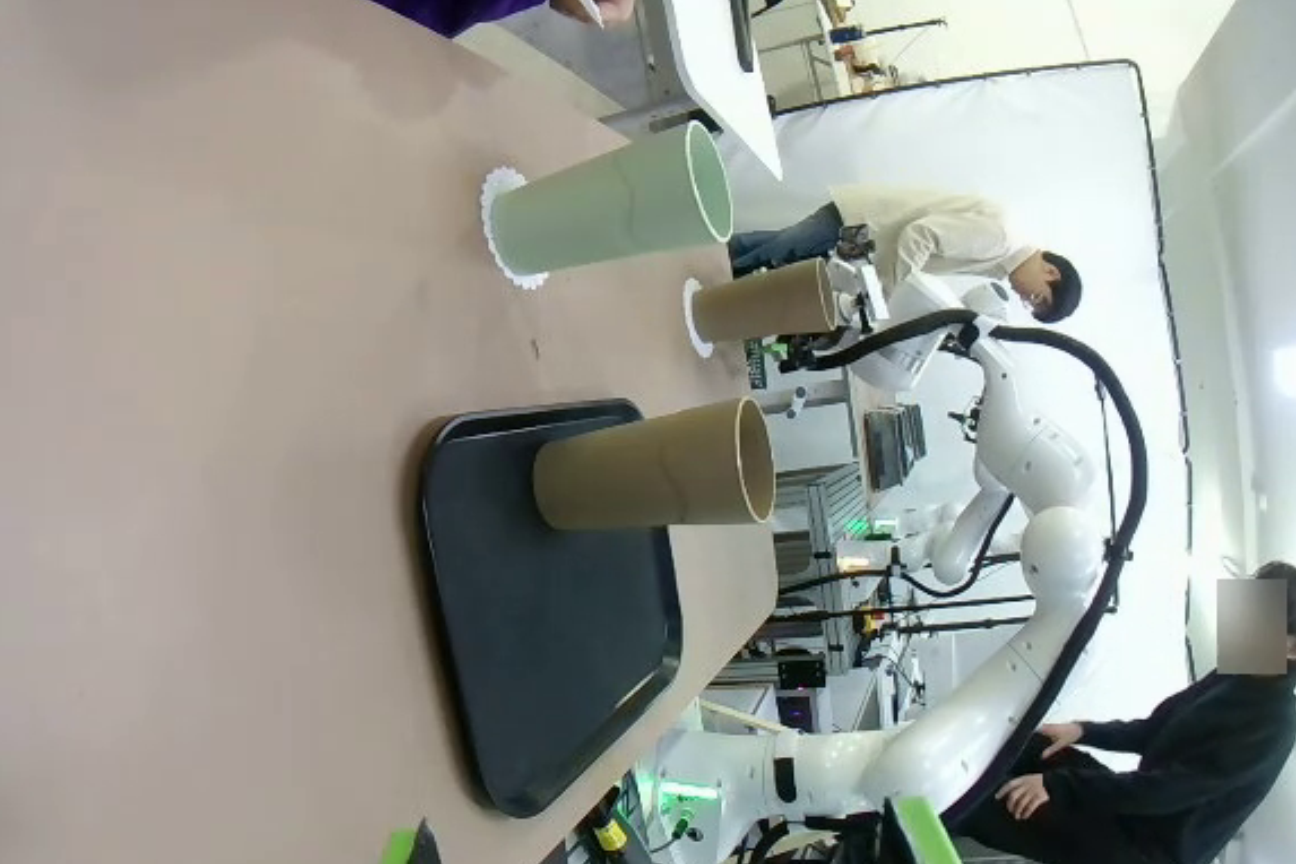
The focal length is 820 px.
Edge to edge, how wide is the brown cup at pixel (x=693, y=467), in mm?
About 71 mm.
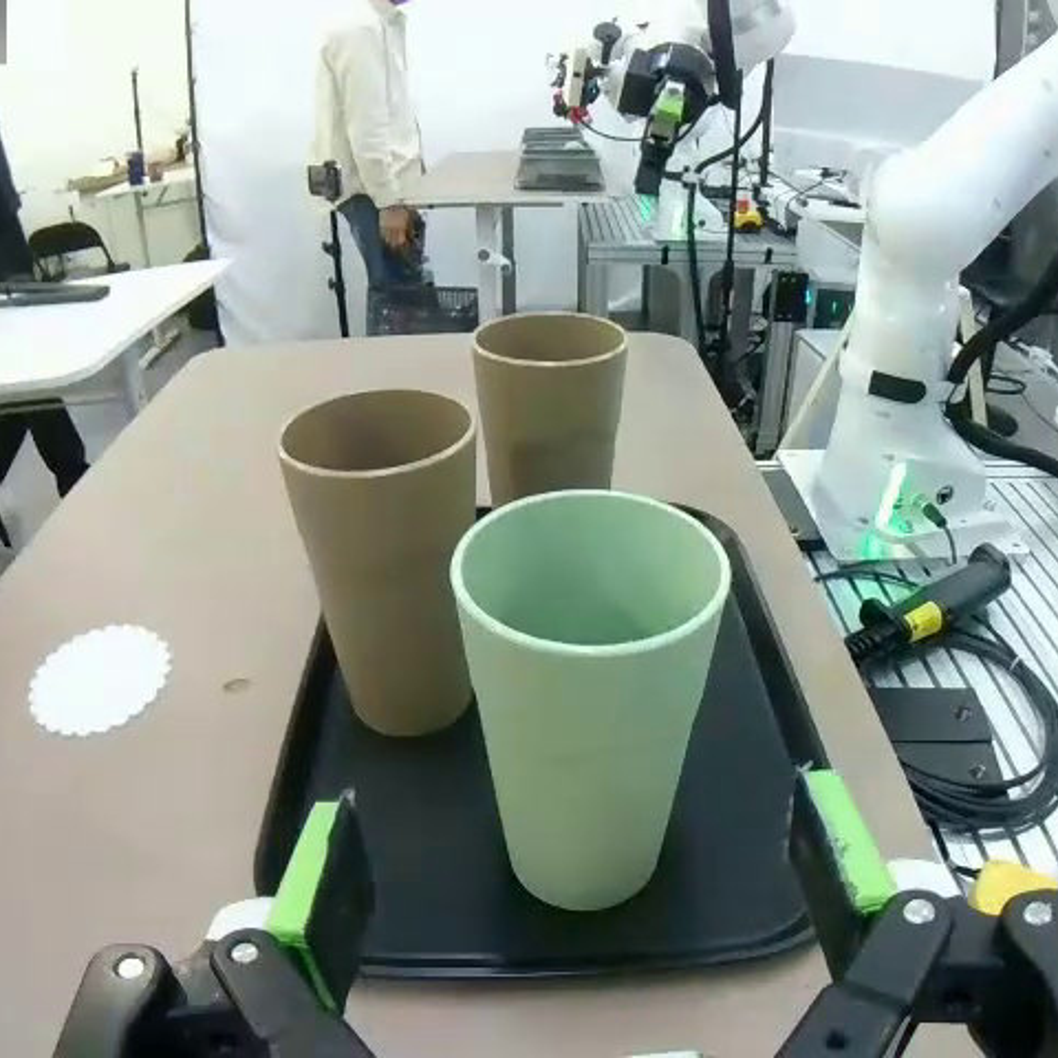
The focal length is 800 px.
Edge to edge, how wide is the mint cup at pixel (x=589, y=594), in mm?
About 74 mm.
